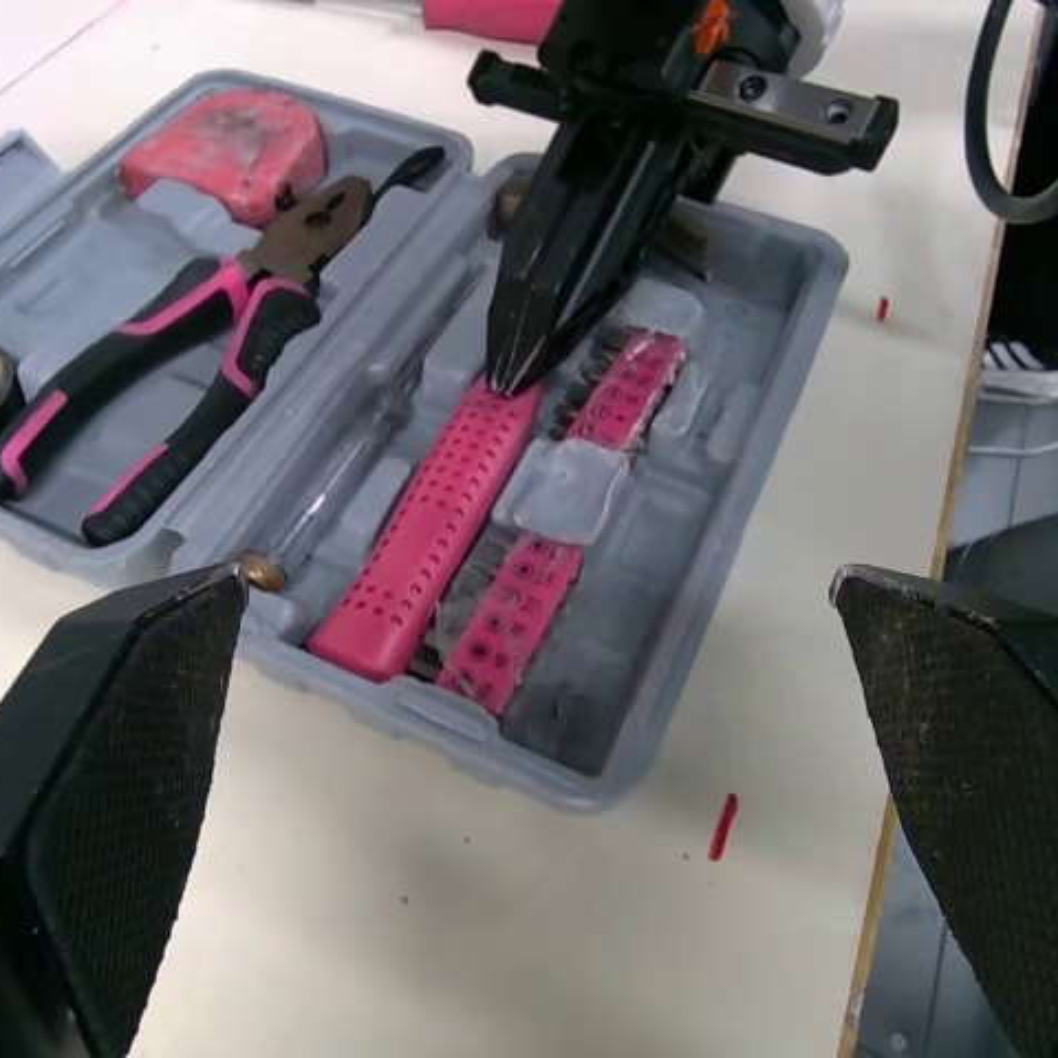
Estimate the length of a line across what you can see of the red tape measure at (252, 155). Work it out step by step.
Real span ~ 6.1 cm
Opposite edges: (156, 132), (323, 173)
Span in pixels = sqrt((323 - 156)**2 + (173 - 132)**2) = 172 px
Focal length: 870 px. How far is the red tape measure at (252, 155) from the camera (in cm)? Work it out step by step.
Distance = focal length * real span / span in pixels = 870 * 6.1 / 172 = 30.9 cm
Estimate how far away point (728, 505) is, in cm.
21.9
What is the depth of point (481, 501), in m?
0.22
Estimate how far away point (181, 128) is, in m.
0.31
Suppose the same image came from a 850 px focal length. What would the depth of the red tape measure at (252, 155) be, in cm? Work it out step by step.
Distance = focal length * real span / span in pixels = 850 * 6.1 / 172 = 30.1 cm
